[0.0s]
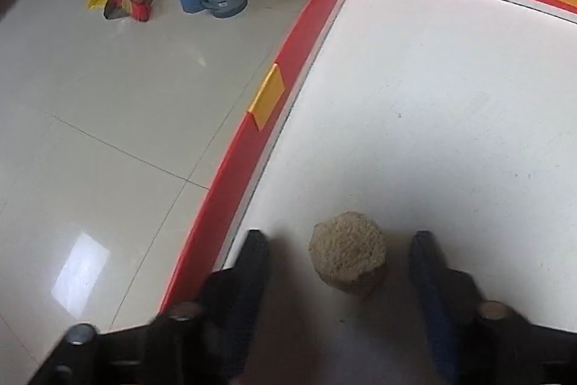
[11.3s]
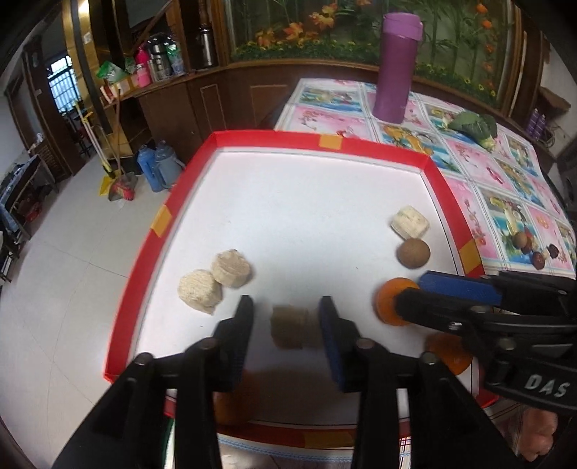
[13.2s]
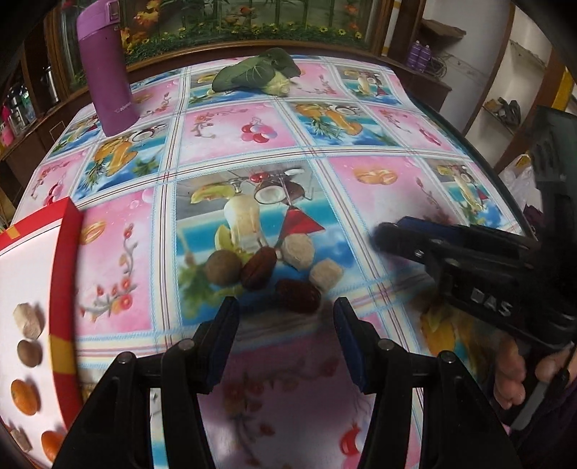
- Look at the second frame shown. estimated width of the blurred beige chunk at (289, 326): 1.9 cm
